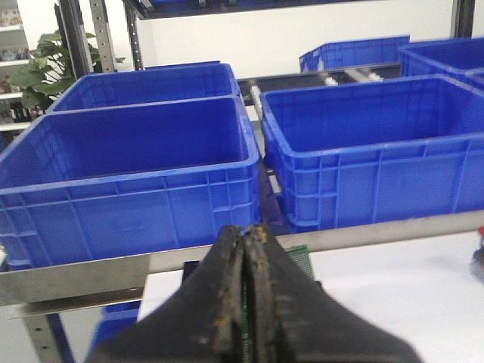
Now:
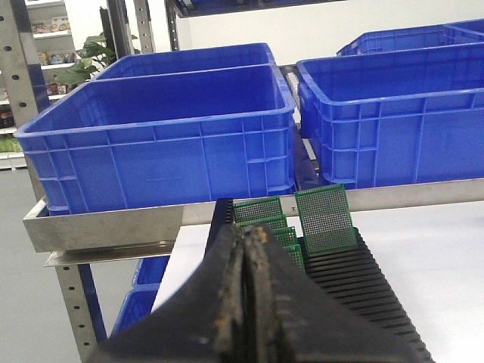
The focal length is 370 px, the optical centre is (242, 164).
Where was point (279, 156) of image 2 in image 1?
[244, 204]
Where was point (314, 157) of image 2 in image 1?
[278, 190]
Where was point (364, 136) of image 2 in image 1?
[325, 183]
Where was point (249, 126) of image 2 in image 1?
[214, 178]
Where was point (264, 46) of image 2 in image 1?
[227, 68]
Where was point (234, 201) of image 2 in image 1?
[201, 247]
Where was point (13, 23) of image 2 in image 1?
out of view
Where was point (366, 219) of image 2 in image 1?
[329, 261]
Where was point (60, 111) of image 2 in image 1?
[16, 155]
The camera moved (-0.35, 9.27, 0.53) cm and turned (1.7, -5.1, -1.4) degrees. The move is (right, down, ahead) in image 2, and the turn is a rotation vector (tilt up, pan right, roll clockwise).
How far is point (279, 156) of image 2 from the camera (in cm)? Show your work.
Match in image 1: (244, 204)
Lens distortion: small
With the camera's turn undone = (244, 204) rotated by (-1.7, 5.1, 1.4) degrees = (276, 216)
Parallax in y = 216 − 156 = 60 px
Pixels from centre = 216 − 164 = 52 px
Depth = (focal length × move down − pixels from centre × move ahead) ÷ parallax = (370 × 9.27 − 52 × 0.53) ÷ 60 = (3429.9 − 27.56) ÷ 60 = 3402.34 ÷ 60 = 56.7 cm
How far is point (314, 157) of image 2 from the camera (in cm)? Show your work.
Match in image 1: (278, 190)
Lens distortion: small
With the camera's turn undone = (278, 190) rotated by (-1.7, 5.1, 1.4) degrees = (311, 203)
Parallax in y = 203 − 157 = 46 px
Pixels from centre = 203 − 164 = 39 px
Depth = (focal length × move down − pixels from centre × move ahead) ÷ parallax = (370 × 9.27 − 39 × 0.53) ÷ 46 = (3429.9 − 20.67) ÷ 46 = 3409.23 ÷ 46 = 74.1 cm
